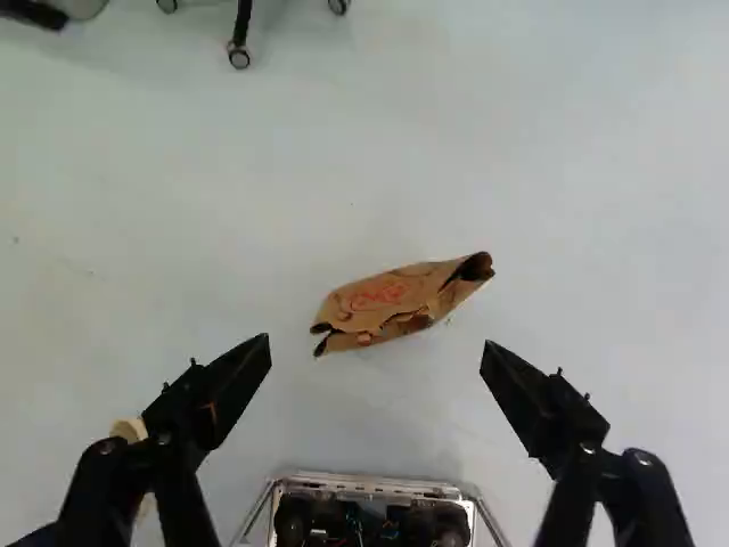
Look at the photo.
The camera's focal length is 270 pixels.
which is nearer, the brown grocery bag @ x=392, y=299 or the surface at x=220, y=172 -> the brown grocery bag @ x=392, y=299
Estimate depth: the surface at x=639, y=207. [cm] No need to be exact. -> 87 cm
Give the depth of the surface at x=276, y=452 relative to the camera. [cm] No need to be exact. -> 80 cm
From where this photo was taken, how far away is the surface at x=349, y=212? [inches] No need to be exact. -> 34 in
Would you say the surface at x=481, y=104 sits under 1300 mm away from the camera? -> yep
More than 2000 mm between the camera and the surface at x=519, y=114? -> nope
